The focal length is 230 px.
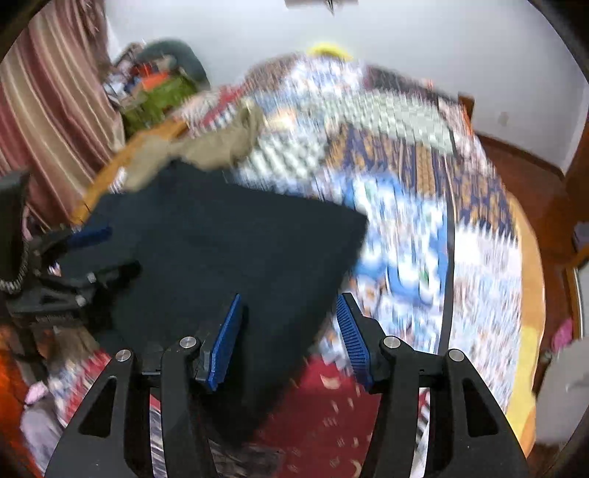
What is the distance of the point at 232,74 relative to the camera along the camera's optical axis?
1.276 meters

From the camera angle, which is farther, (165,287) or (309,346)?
(165,287)

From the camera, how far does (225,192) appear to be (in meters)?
0.220

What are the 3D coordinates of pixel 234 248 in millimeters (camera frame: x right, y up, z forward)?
(-43, -3, 179)

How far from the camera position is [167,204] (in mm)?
240

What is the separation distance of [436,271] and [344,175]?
0.507 ft

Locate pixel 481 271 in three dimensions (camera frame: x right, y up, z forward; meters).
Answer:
(0.195, -0.027, 0.166)

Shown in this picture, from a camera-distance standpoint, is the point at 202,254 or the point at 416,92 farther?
the point at 416,92

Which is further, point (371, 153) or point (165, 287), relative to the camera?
point (371, 153)

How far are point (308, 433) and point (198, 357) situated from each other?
0.092 metres

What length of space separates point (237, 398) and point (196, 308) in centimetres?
7.0

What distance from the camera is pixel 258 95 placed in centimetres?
48.3

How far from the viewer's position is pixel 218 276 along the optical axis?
0.166 m

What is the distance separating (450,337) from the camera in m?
0.142

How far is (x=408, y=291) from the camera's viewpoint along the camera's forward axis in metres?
0.174

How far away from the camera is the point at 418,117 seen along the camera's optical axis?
327 millimetres

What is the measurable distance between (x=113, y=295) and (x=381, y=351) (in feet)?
0.688
